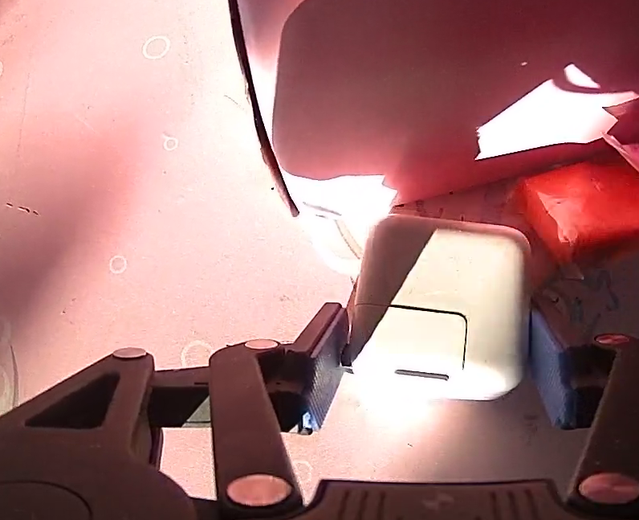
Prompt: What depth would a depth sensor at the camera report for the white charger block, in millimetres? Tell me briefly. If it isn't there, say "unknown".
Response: Looks like 142mm.

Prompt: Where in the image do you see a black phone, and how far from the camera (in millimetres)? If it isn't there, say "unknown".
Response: unknown

